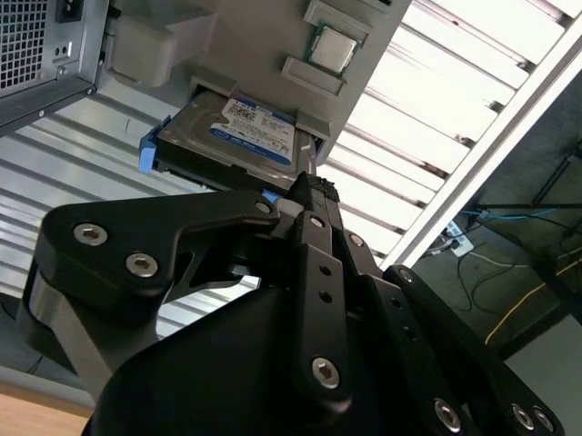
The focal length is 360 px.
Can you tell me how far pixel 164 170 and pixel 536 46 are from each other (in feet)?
1.07

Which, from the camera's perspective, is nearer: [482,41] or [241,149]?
[241,149]

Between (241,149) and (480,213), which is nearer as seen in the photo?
(241,149)

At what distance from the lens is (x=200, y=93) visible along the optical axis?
0.984 ft

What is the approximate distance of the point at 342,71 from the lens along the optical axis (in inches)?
12.44

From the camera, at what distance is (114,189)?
0.40m

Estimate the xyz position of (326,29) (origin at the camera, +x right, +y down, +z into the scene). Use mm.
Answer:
(30, -152, 291)

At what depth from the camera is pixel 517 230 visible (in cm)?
132.1

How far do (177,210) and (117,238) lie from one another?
20 millimetres

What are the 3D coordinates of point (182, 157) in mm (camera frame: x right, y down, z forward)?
(-62, -34, 210)

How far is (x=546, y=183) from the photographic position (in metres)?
1.25

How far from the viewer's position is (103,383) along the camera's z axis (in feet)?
0.20

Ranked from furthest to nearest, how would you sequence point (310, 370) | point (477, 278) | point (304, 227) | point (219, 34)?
point (477, 278) > point (219, 34) > point (304, 227) > point (310, 370)

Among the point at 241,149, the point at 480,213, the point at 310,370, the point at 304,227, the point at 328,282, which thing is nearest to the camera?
the point at 310,370

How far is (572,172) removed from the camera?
1215 millimetres

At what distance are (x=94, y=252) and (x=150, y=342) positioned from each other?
21 millimetres

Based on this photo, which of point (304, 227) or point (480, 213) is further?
point (480, 213)

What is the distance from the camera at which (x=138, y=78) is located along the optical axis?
19.8cm

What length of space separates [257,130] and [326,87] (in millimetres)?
89

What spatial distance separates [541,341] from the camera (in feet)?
5.22

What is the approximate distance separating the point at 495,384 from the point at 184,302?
461 mm

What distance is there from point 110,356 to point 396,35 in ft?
1.08

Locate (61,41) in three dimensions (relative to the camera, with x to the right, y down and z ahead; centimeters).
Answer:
(-18.0, -13.8, 28.1)
